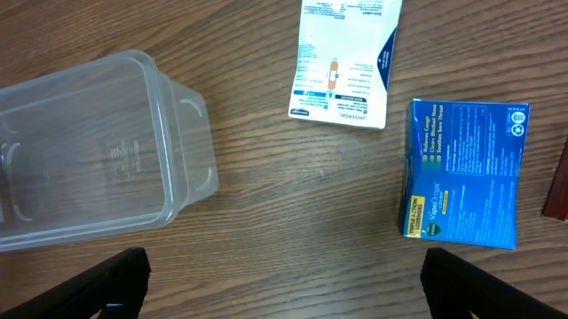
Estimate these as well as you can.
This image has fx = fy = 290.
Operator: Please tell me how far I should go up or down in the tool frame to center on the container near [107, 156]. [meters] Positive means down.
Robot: 0.066
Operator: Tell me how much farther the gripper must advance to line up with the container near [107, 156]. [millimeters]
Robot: 233
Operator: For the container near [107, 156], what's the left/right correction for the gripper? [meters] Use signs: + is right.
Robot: -0.205
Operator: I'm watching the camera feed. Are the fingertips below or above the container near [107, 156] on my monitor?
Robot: below
